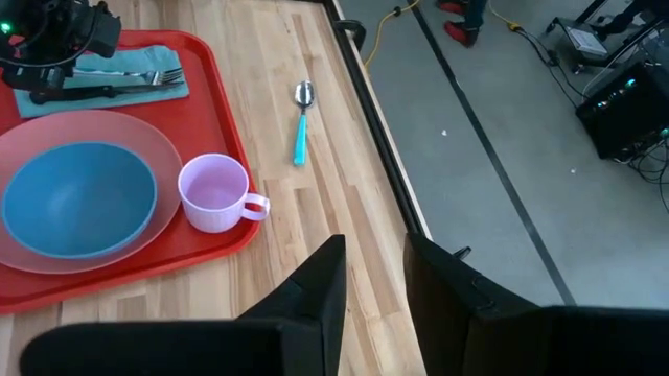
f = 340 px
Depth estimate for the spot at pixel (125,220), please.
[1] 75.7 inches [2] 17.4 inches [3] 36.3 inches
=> 2
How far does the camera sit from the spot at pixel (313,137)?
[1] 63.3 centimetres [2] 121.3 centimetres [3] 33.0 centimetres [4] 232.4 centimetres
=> 1
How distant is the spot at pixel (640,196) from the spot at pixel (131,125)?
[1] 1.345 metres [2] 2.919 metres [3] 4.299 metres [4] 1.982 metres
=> 2
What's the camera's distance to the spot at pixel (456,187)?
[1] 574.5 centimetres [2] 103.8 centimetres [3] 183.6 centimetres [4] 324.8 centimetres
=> 3
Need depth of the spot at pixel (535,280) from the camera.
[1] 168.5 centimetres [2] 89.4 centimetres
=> 1
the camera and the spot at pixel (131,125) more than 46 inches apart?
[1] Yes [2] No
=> 2
